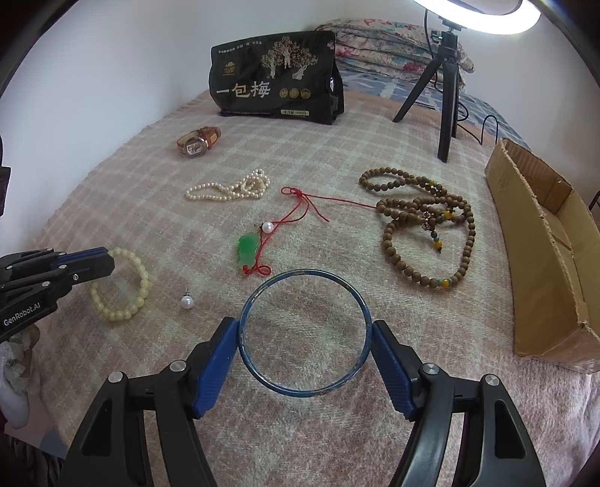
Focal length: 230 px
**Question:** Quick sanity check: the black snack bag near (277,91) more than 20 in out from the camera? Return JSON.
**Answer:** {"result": false}

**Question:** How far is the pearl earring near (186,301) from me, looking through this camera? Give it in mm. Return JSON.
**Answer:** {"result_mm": 136}

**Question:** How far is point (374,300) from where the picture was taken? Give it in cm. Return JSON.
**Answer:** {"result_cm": 13.6}

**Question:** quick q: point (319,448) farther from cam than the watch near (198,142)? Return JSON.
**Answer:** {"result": false}

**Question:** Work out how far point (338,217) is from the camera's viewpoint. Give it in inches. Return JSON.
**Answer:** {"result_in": 7.0}

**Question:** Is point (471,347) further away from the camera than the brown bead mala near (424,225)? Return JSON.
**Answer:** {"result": false}

